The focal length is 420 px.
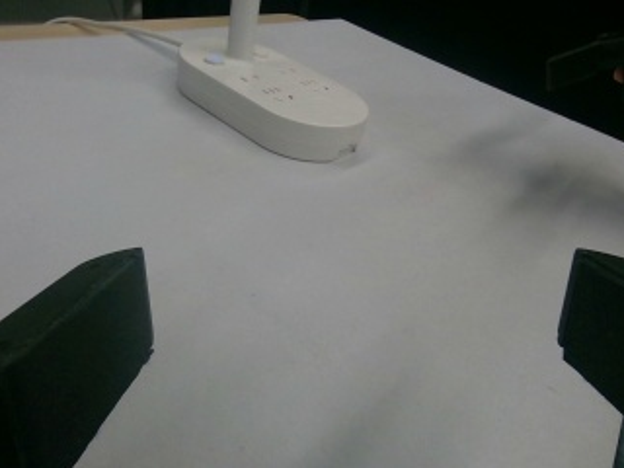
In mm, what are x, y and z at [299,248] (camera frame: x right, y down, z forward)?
(-7, 8, 241)

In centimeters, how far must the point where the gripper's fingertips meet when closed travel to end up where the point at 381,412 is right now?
9.3

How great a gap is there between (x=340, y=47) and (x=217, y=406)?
1.626 feet

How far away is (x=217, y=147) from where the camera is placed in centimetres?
30.3

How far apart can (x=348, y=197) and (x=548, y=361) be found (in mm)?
152

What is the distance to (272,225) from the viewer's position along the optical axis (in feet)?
0.83

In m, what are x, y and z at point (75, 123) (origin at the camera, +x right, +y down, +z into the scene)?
(-0.162, -0.075, 0.289)

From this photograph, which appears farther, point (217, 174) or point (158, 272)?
point (217, 174)

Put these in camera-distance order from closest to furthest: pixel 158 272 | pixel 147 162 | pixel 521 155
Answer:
pixel 158 272 < pixel 147 162 < pixel 521 155

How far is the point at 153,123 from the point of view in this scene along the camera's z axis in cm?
30.9

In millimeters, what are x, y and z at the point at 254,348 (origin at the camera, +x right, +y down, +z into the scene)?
(-25, 50, 186)

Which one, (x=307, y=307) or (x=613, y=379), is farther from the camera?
(x=307, y=307)

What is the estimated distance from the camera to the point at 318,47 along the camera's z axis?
52.6cm

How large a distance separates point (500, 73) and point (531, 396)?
1.849 ft

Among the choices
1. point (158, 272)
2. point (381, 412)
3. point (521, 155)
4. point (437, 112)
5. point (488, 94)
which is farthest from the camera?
point (488, 94)

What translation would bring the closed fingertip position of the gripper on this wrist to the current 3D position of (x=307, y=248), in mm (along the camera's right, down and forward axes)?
(-13, 1, 129)

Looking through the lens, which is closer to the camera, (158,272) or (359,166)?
(158,272)

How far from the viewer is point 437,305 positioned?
0.756ft

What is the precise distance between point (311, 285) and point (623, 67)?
289 millimetres

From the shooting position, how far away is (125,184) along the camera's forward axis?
25.1 cm

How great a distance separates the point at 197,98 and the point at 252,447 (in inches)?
10.68

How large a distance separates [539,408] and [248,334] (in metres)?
0.14

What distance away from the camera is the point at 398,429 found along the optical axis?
0.17 metres

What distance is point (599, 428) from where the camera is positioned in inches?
7.54

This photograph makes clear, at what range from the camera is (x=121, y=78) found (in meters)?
0.35

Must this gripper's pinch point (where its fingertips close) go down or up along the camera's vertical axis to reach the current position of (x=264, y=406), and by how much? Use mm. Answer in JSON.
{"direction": "down", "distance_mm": 61}

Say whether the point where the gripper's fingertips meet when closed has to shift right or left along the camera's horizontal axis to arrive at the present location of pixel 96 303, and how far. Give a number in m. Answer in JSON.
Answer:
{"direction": "left", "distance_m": 0.045}
